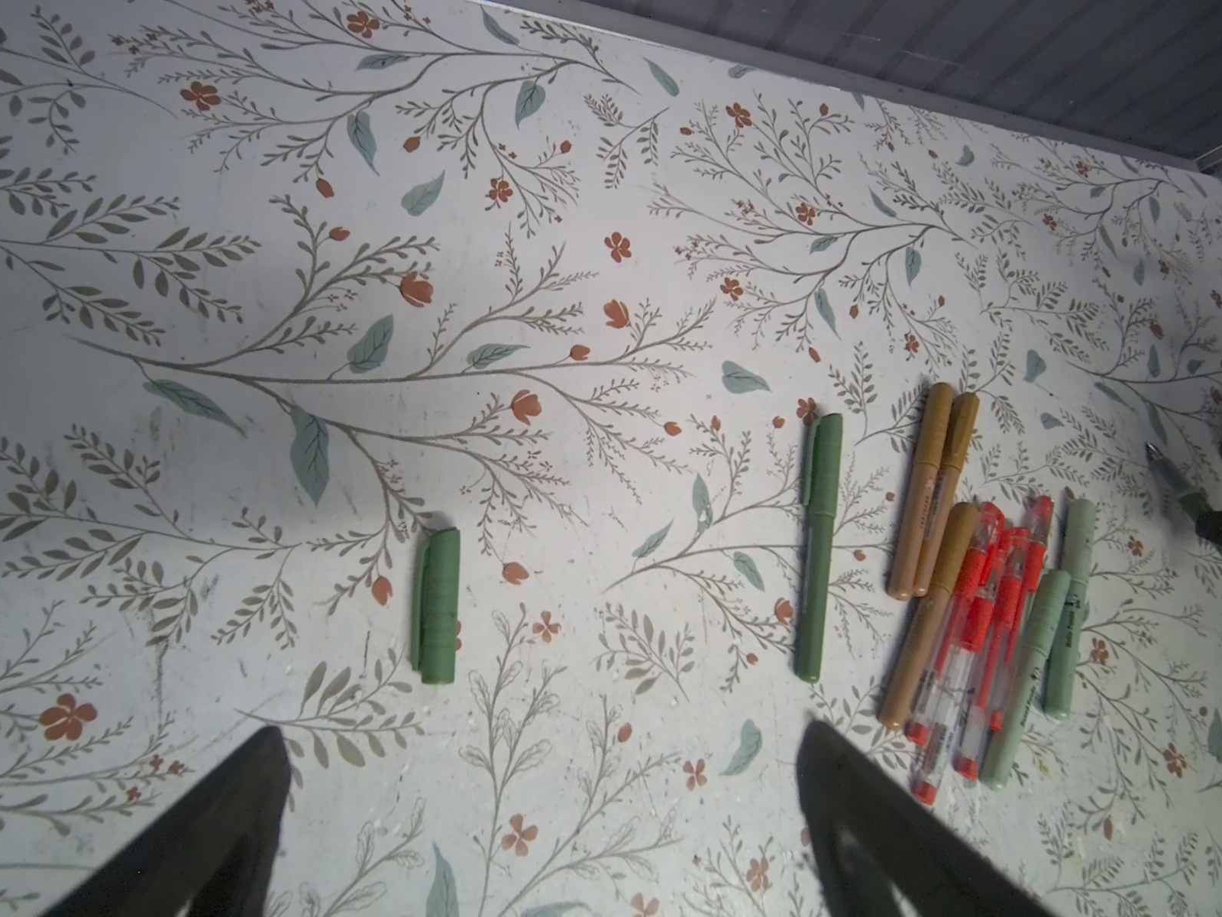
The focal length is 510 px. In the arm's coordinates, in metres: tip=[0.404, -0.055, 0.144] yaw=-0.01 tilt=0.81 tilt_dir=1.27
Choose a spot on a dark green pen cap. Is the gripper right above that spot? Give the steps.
Dark green pen cap: pixel (434, 590)
Going straight down, the gripper lands at: (453, 685)
Offset right in the picture ≈ -0.009 m
Offset up in the picture ≈ 0.034 m
Picture right, in the arm's axes = (cos(yaw), sin(yaw)) = (cos(-0.01), sin(-0.01)) = (1.000, -0.010)
Picture up, in the arm's axes = (-sin(yaw), cos(yaw)) = (0.010, 1.000)
Move = offset right × picture right + offset up × picture up = -0.009 × (1.000, -0.010) + 0.034 × (0.010, 1.000) = (-0.009, 0.034) m
Target = tip + move = (0.404, -0.055) + (-0.009, 0.034) = (0.395, -0.021) m
Distance to move = √((-0.009)² + 0.034²) = 0.035 m
Lined up (within 0.02 m)? 0.035 ≥ 0.02, so no
